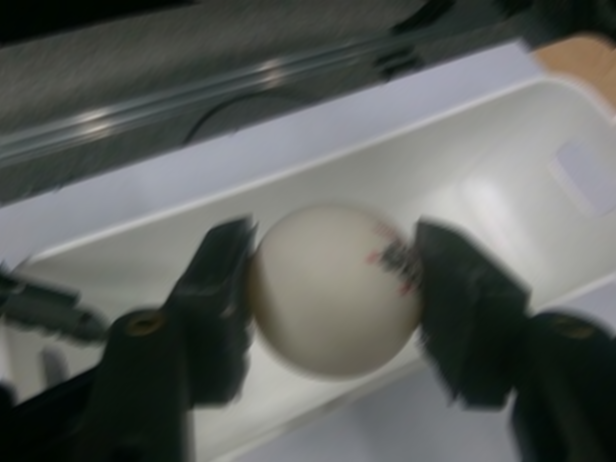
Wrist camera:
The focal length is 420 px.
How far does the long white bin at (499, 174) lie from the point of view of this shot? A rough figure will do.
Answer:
0.27 m
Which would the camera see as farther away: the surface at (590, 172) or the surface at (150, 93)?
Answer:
The surface at (150, 93)
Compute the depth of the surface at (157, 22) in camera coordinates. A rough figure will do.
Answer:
1.27 m
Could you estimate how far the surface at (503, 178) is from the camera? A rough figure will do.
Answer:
0.27 m
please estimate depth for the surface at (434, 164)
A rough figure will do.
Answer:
0.25 m
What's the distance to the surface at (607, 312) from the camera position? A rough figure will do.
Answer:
0.26 m
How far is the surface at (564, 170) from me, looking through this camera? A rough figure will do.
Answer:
0.30 m
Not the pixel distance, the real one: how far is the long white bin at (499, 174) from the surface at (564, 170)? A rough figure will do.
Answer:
0.06 m
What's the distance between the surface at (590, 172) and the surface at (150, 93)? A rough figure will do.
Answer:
1.11 m
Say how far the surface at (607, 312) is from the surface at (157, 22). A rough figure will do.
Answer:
1.39 m
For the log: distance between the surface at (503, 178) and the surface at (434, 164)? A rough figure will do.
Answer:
0.06 m
